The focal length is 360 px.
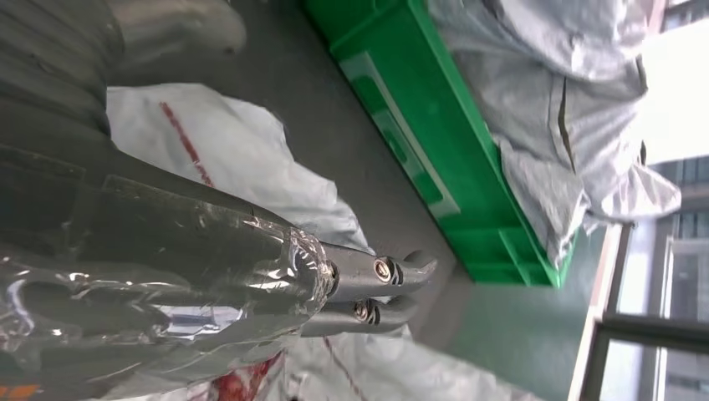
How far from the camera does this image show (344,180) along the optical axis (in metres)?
0.291

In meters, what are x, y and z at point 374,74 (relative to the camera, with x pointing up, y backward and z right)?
(0.103, -0.284, 0.016)

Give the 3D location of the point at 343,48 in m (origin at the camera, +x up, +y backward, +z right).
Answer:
(0.123, -0.283, -0.009)

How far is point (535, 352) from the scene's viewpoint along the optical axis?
485 mm

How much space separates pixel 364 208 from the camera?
11.93 inches

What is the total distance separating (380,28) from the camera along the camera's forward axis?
0.255 metres

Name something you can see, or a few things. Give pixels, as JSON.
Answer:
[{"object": "held parcel", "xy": [243, 159]}]

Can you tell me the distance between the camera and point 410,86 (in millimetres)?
275

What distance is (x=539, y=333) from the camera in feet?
1.633

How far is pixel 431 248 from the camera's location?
0.358 m

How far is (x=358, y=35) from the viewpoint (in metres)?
0.267
